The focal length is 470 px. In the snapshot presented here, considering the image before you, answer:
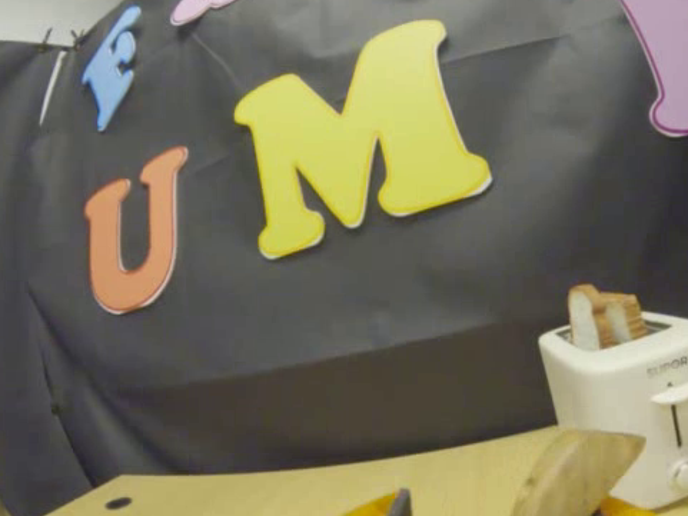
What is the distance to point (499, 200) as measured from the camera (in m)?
0.535

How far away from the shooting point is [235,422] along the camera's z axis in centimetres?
73.1

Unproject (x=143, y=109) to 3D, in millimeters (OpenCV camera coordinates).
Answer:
(-464, -377, 930)

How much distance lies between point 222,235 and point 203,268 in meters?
0.069

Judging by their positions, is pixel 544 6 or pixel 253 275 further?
pixel 253 275

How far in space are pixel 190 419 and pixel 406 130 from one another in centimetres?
64.6

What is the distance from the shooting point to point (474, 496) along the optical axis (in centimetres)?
41.0

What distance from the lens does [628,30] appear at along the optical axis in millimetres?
455

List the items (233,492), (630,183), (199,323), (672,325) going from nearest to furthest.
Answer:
(672,325) < (630,183) < (233,492) < (199,323)

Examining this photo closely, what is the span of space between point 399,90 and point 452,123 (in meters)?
0.101

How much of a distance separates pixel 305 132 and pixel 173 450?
68.9cm

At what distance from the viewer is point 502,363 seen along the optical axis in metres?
0.545

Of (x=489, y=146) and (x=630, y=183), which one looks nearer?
(x=630, y=183)

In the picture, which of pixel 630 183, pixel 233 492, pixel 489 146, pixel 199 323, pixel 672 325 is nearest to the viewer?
pixel 672 325

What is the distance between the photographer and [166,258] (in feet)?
2.688

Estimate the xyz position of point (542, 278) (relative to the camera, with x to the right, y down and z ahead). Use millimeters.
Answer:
(231, 23, 516)

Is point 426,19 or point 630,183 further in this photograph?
point 426,19

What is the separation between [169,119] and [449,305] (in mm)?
708

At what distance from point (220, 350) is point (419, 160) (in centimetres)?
45.0

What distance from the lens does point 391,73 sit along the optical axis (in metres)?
0.619

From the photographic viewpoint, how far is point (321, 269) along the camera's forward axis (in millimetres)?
661

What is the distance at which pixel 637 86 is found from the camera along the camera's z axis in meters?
0.451

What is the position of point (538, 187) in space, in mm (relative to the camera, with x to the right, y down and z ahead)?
(221, -99, 511)
